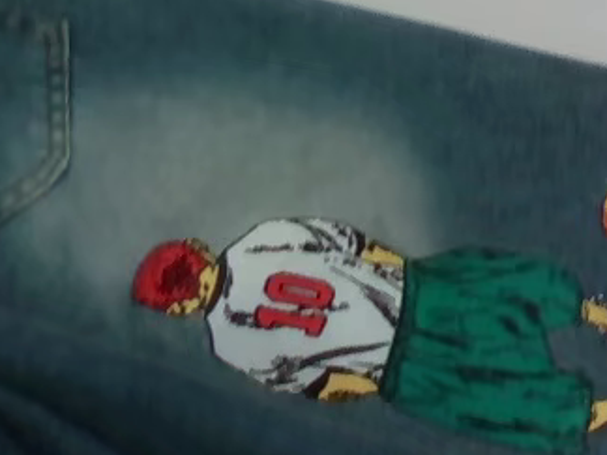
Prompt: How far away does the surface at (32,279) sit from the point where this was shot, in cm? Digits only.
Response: 35.6

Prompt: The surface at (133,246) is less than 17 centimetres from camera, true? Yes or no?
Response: No.

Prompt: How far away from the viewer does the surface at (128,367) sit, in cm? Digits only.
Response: 33.2

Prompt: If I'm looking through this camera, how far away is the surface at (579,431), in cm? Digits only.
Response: 31.9

